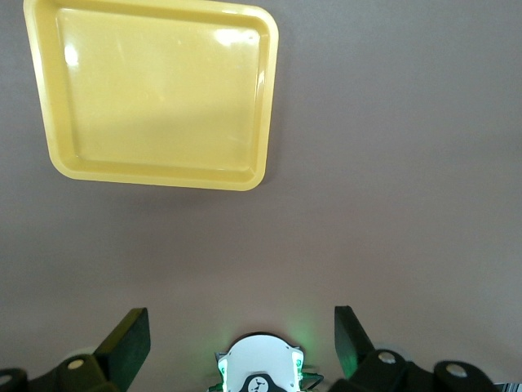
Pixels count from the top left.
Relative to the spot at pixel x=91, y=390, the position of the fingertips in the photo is higher.
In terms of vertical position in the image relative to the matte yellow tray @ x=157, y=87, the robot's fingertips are further down.
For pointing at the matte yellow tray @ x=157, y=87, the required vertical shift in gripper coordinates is up.
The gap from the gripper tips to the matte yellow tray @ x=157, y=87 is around 41.4 cm.
